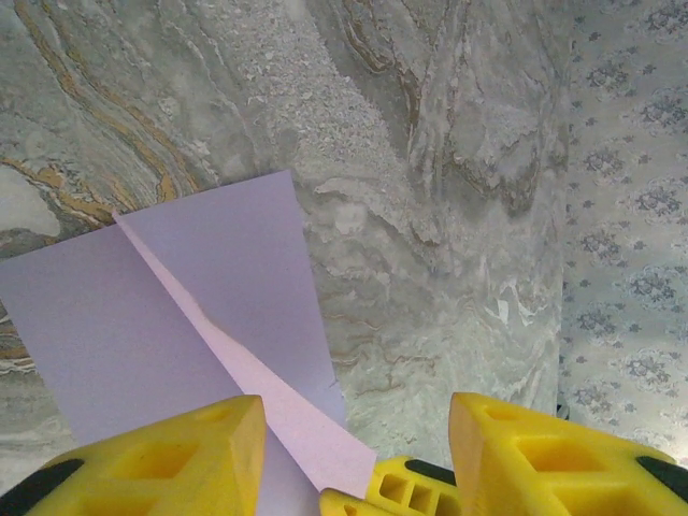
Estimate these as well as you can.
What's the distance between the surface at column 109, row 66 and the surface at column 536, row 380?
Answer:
50.5 cm.
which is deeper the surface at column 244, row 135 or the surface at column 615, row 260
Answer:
The surface at column 615, row 260.
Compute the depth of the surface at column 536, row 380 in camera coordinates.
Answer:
48.6 cm.
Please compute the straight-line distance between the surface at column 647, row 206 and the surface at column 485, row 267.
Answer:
36.1 cm.
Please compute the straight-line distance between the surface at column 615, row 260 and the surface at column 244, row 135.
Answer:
59.4 cm.
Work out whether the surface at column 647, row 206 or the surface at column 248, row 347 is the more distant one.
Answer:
The surface at column 647, row 206.
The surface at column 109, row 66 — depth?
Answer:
11.7 cm.
